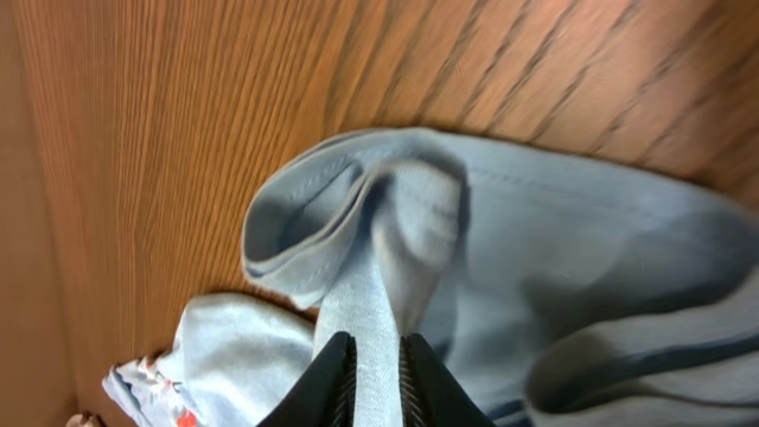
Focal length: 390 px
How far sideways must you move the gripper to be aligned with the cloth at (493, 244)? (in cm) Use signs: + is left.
-3.3
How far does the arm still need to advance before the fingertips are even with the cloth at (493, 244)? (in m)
0.023
